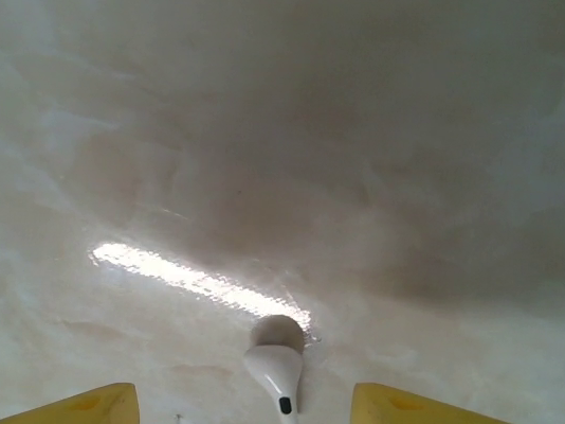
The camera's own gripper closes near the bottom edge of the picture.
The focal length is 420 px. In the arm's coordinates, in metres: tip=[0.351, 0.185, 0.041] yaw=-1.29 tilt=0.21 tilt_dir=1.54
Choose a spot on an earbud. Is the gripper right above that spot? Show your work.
Earbud: pixel (275, 374)
Spot straight below the gripper: (265, 327)
Error right in the picture ≈ 0.004 m
Error up in the picture ≈ -0.008 m
Picture right, in the arm's axes = (cos(yaw), sin(yaw)) = (cos(-1.29), sin(-1.29)) = (0.277, -0.961)
Picture up, in the arm's axes = (-sin(yaw), cos(yaw)) = (0.961, 0.277)
Move = error right * picture right + error up * picture up = 0.004 * (0.277, -0.961) + (-0.008) * (0.961, 0.277) = (-0.007, -0.006) m
Target = tip + move = (0.351, 0.185) + (-0.007, -0.006) = (0.344, 0.179) m
Length of the move = sqrt((-0.007)^2 + (-0.006)^2) = 0.009 m
Lined up (within 0.02 m)? 0.009 < 0.02, so yes
